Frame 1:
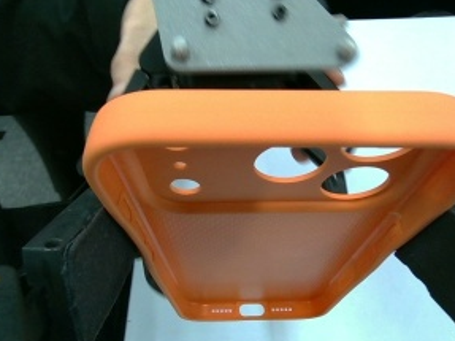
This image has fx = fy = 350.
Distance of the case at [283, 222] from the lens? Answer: 8.7 centimeters.
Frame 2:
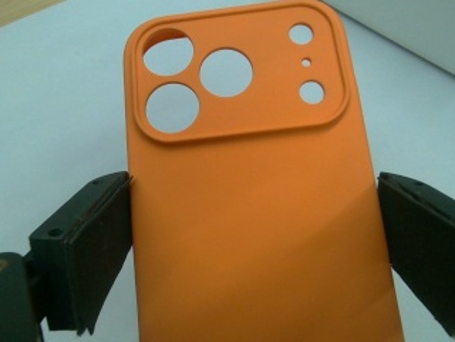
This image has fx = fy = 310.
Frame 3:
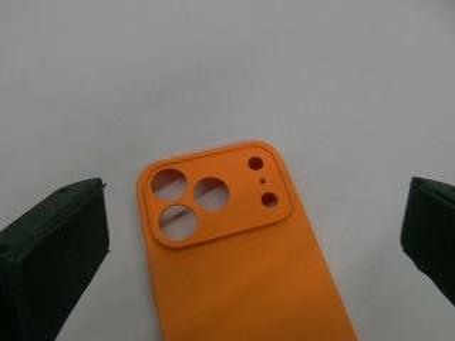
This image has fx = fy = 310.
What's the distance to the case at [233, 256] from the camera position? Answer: 13.5 centimeters.
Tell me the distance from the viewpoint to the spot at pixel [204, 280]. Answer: 13.0 centimeters.
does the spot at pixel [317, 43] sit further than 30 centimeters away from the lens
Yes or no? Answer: No.
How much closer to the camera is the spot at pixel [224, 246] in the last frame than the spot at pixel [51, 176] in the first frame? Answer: 39.9 centimeters.
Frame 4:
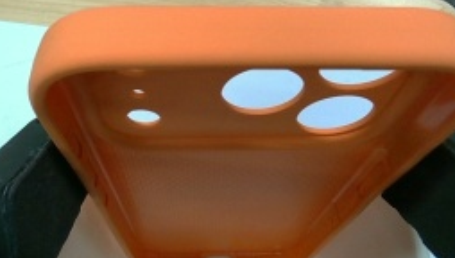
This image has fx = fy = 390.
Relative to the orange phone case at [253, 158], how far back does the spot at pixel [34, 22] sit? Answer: 18.4 centimeters.
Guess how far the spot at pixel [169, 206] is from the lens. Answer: 11.6 centimeters.
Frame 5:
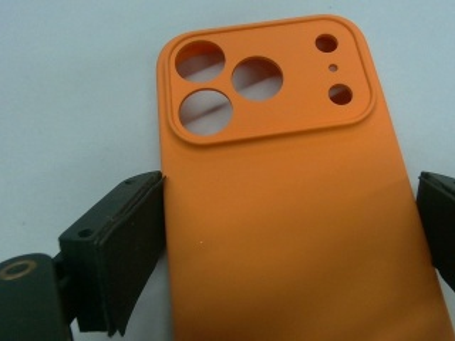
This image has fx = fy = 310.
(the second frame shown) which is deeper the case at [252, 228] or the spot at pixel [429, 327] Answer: The spot at pixel [429, 327].
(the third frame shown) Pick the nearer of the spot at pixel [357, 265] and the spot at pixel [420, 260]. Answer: The spot at pixel [420, 260].
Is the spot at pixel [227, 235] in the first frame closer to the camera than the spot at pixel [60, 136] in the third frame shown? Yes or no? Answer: Yes.
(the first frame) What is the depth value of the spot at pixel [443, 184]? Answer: 6.6 centimeters.
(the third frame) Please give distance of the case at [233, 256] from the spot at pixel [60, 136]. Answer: 11.7 centimeters.
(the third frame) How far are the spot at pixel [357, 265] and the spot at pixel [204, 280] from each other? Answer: 7.5 centimeters.
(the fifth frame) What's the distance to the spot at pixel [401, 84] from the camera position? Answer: 11.1 centimeters.
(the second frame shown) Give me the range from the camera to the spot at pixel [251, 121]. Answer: 8.7 centimeters.
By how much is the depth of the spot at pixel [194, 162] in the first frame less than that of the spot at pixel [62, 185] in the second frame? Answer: 14.7 centimeters.
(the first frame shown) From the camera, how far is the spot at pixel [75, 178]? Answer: 53.3 centimeters.
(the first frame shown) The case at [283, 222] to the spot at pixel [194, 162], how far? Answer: 3.2 centimeters.
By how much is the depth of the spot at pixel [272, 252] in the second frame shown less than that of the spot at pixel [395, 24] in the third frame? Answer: 15.1 centimeters.
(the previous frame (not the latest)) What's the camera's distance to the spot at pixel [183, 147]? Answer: 8.4 centimeters.
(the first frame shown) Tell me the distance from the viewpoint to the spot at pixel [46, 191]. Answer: 111.8 centimeters.
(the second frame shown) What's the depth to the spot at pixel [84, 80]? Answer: 26.7 centimeters.
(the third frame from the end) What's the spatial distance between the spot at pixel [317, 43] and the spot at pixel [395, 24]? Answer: 6.8 centimeters.
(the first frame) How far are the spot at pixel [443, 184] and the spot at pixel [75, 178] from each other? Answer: 54.1 centimeters.
